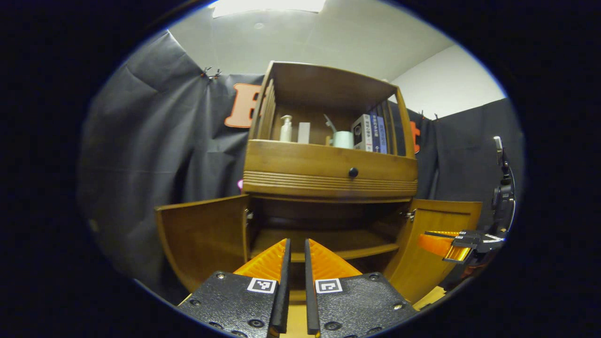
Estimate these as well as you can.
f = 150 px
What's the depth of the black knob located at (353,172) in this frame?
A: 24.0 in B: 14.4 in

B

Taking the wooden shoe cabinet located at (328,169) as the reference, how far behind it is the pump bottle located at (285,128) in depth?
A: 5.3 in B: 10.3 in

B

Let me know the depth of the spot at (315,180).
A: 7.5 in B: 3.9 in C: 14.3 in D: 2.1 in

C

